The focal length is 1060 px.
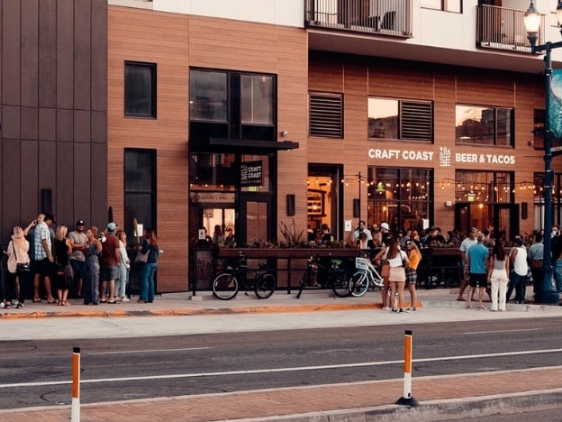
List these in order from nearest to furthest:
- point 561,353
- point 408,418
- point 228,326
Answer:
point 408,418 → point 561,353 → point 228,326

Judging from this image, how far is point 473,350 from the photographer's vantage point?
16475mm

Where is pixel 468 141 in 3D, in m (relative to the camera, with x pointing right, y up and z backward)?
(6.37, 2.37, -35.95)

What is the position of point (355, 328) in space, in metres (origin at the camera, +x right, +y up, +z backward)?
(1.48, -2.34, -21.18)

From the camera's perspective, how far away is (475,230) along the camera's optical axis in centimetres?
2690

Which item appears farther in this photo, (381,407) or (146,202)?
(146,202)

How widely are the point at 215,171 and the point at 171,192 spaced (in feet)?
5.24

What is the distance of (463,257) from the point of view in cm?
2761

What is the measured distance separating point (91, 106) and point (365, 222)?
35.5ft

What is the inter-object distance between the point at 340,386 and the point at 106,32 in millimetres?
16720

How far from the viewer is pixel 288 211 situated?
29722 mm

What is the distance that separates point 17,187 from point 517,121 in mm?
18845

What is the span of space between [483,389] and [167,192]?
57.0 ft

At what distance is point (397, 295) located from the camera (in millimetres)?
24904

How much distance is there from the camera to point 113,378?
1300 centimetres

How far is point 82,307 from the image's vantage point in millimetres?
23598

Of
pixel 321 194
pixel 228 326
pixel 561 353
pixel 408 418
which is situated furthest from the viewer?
pixel 321 194

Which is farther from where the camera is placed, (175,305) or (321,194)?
(321,194)

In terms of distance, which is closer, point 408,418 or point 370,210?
point 408,418

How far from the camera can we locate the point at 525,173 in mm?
37215

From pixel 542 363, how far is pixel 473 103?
22.3m

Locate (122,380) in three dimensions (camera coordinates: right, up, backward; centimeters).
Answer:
(-190, -203, -1275)

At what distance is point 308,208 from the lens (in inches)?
1293
